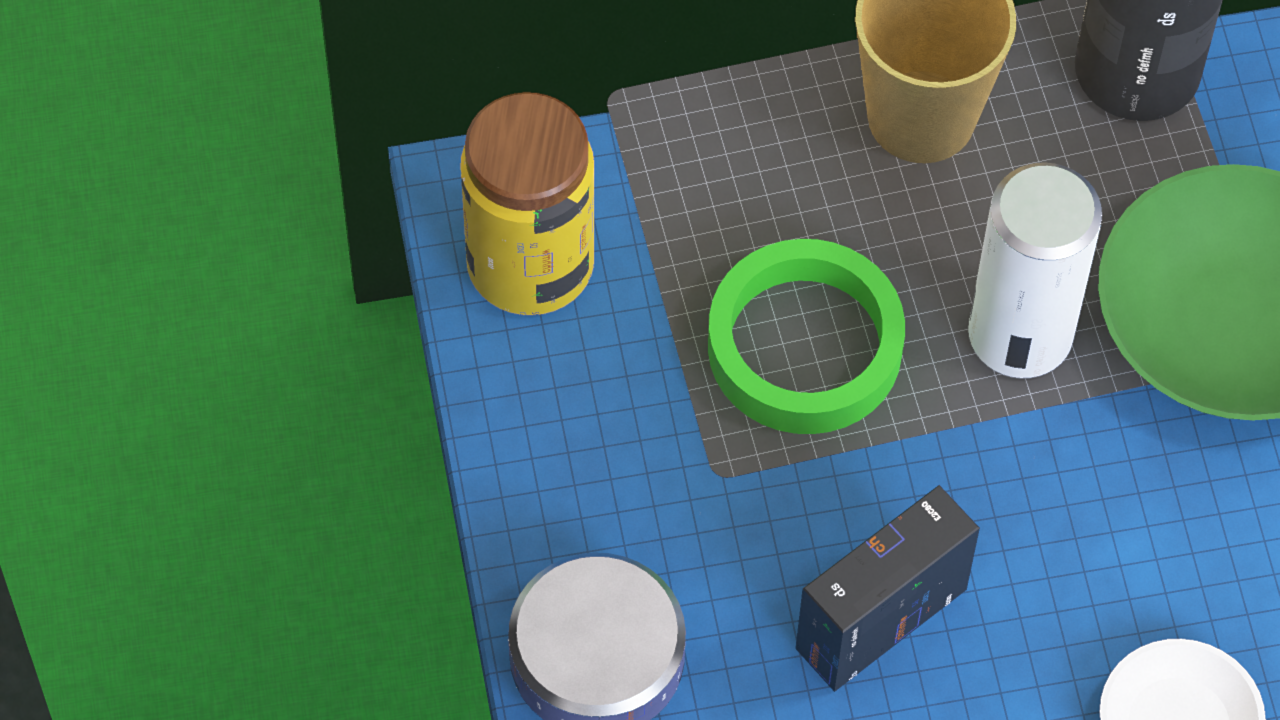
The surface at (637,647) lies at roughly 1.9 m from the camera.
The distance between the camera and the jar at (528,203) comes out to 1.9 m.
Looking at the surface at (461,260) and the surface at (380,22), what sits nearer the lens is the surface at (461,260).
Of the surface at (845,2) and the surface at (928,42), the one farther from the camera is the surface at (845,2).
The direct distance between the can at (1034,269) and the cup at (930,56) works out to 0.2 m.
A string stretched from the surface at (928,42) to the surface at (637,647) would measure 0.4 m.
